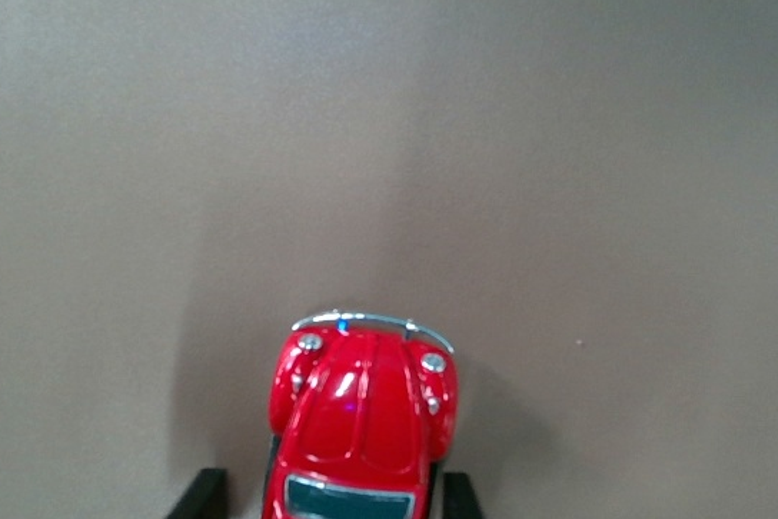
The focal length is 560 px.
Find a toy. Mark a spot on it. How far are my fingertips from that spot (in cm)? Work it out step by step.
Where the fingertips would meet: at (334, 495), depth: about 16.4 cm
Toy: at (362, 402), depth: about 12.8 cm
Forward = object depth - fingertip depth = 12.8 - 16.4 = -3.6 cm
Right of the fingertips: about 0.9 cm
Down from the fingertips: about -3.5 cm
Total distance = sqrt(forward^2 + right^2 + down^2) = sqrt((-3.6)^2 + 0.9^2 + (-3.5)^2) = 5.1 cm
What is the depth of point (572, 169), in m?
0.15
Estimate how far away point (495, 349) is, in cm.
15.4
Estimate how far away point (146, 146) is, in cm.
15.2
